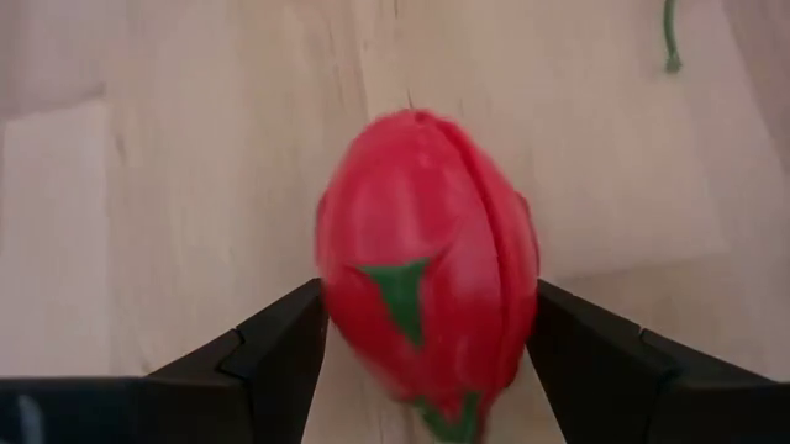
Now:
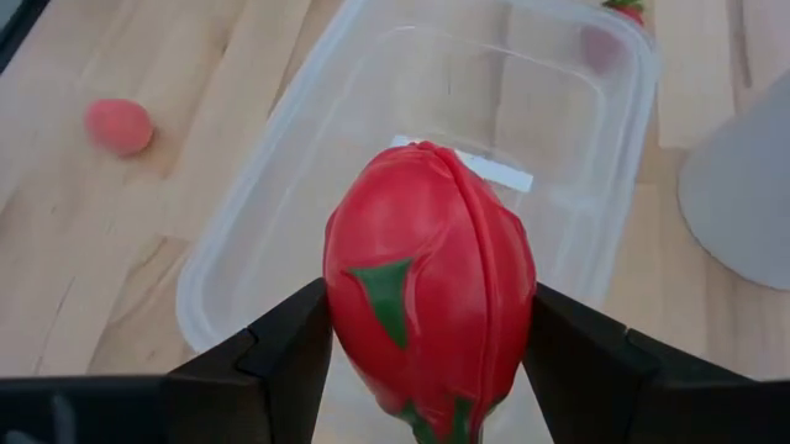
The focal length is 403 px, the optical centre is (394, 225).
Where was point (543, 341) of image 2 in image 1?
on the gripper
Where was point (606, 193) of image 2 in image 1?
out of view
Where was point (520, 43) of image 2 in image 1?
out of view
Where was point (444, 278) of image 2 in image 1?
moved
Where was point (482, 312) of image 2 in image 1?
moved
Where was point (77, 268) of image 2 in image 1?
out of view
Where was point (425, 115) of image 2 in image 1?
out of view
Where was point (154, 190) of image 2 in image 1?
out of view
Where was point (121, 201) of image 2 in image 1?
out of view
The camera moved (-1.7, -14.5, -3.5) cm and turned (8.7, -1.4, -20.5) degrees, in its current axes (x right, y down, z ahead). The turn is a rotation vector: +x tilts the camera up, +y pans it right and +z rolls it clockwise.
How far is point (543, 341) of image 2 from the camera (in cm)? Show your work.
In image 1: it moves with the camera, so can't triangulate
Depth by eye ≈ 8.8 cm
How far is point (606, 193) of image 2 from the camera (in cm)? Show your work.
In image 1: out of view, so can't triangulate
Depth by eye ≈ 21.9 cm
